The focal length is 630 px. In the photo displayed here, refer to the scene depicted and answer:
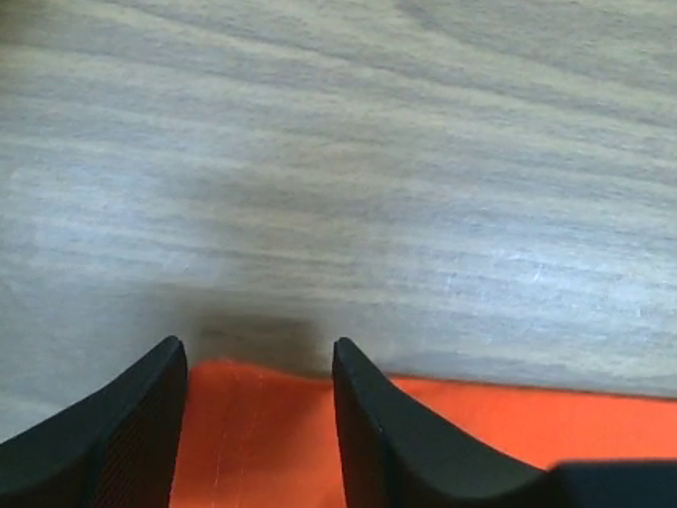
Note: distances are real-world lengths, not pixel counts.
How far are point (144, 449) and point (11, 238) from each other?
0.08 metres

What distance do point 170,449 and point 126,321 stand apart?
0.05 m

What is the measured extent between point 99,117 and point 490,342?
0.12m

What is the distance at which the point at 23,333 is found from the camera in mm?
153

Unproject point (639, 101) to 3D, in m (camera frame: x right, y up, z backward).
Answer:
(0.079, 0.040, -0.172)

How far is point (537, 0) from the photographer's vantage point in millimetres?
167

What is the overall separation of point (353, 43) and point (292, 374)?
8.6 centimetres

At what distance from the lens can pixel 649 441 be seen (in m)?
0.18

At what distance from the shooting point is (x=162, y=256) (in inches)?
6.19

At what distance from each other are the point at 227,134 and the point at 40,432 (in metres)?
0.09

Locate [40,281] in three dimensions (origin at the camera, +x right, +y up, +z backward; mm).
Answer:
(-76, -7, -153)

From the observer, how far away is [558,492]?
34mm

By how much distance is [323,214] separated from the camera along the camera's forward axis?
0.16m

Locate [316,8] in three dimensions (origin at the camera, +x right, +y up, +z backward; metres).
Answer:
(-0.006, 0.062, -0.160)

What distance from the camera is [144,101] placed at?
6.11 inches

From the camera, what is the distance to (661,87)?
0.17 meters

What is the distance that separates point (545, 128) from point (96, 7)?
0.390 feet

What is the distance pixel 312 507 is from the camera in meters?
0.17
